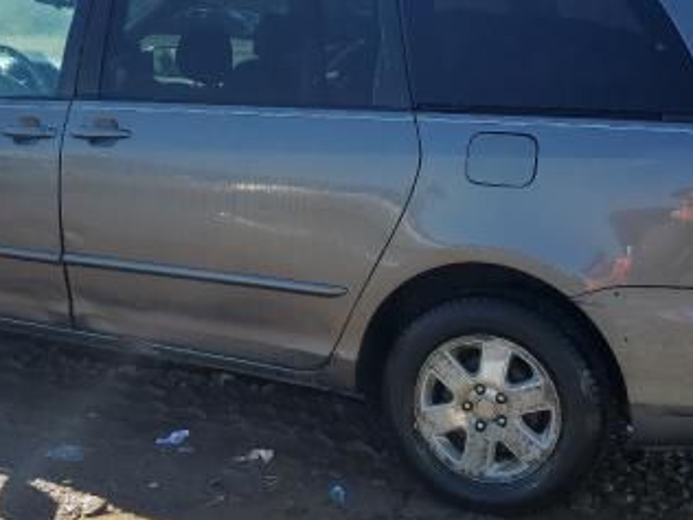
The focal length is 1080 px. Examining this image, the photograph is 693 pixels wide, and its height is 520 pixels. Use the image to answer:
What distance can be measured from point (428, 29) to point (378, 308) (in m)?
0.95

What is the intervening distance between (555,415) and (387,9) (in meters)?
1.47

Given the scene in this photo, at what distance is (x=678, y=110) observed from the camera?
130 inches

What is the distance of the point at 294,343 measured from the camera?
12.6 feet

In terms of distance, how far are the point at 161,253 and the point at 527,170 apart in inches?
54.6

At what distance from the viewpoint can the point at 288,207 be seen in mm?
3696

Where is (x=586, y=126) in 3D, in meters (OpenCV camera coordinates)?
(0.75, -0.42, 3.36)

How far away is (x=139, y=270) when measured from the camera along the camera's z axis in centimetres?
399

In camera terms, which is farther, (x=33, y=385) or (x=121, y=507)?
(x=33, y=385)

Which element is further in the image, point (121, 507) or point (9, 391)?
point (9, 391)

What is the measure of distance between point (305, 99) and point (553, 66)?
855 millimetres

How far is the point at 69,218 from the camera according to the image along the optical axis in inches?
160

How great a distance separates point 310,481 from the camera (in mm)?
3861

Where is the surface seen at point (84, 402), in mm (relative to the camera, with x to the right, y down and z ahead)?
(-1088, 591, 4468)

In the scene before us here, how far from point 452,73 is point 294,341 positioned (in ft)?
3.55

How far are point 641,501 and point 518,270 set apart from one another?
99 cm

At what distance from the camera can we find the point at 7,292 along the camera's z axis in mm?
4316

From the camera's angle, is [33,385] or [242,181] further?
[33,385]

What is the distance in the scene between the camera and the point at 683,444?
11.2 feet

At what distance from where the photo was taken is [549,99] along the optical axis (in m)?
3.43

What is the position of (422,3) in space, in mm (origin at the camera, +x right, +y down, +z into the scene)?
(255, -866, 3634)
